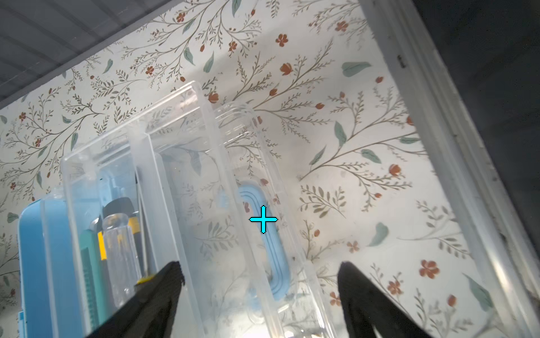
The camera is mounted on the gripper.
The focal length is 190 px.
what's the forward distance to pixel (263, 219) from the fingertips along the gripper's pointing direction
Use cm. I'd say 11.7 cm.
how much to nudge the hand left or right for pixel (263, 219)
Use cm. 0.6 cm right to line up with pixel (263, 219).
